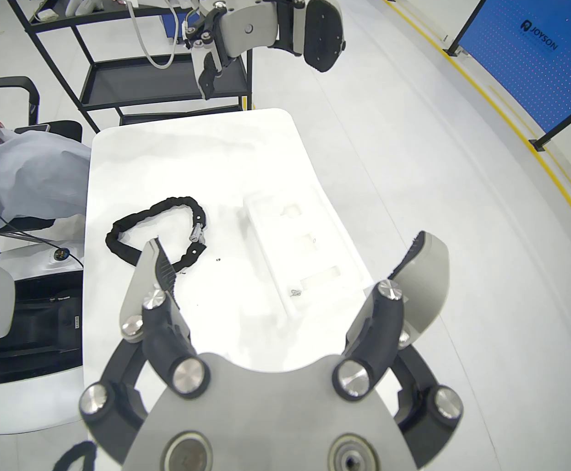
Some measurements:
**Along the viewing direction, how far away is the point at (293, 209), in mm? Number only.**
548

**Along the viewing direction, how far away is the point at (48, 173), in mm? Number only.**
530

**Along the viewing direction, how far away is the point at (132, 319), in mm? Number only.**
81

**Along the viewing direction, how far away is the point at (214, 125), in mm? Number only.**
646

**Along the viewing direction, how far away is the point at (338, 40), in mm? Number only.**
179

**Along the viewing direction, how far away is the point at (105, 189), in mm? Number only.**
525

